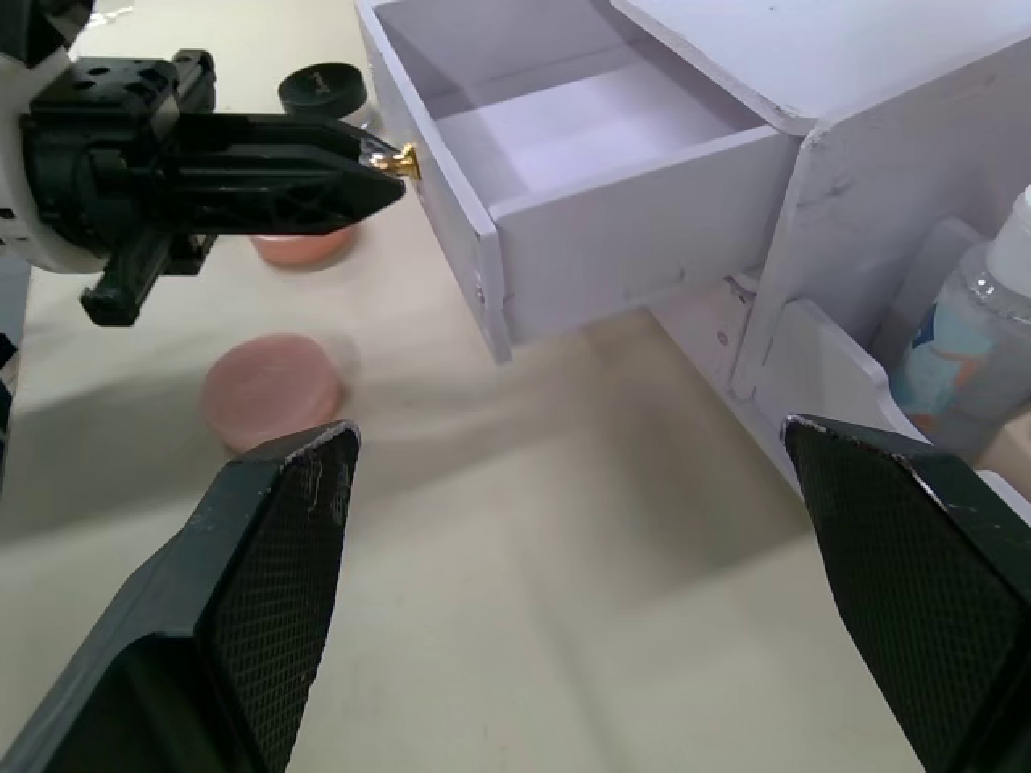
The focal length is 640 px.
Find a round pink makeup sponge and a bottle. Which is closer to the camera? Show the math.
Round pink makeup sponge: pixel (274, 387), depth ~ 25.2 cm
Bottle: pixel (960, 379), depth ~ 16.3 cm
Comparison: 16.3 < 25.2
Answer: bottle
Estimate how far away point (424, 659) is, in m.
0.20
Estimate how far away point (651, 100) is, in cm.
24.0
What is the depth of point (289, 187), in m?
0.18
